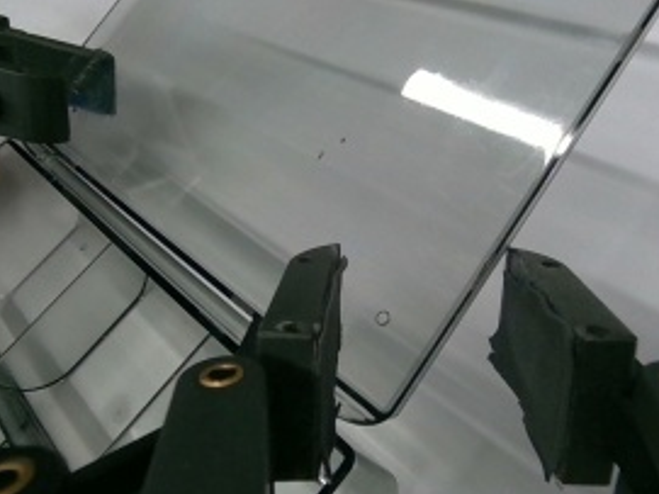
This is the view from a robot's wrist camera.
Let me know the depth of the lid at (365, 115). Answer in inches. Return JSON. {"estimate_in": 8.1}
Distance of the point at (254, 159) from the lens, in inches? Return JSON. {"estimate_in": 8.5}
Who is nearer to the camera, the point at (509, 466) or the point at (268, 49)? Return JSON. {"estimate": "point at (509, 466)"}
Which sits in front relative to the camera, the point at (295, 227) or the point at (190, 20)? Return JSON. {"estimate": "point at (295, 227)"}
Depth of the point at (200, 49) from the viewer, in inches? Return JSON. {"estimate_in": 10.8}
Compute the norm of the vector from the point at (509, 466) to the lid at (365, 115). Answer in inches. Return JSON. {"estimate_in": 5.3}
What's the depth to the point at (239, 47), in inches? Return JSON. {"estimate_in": 10.4}
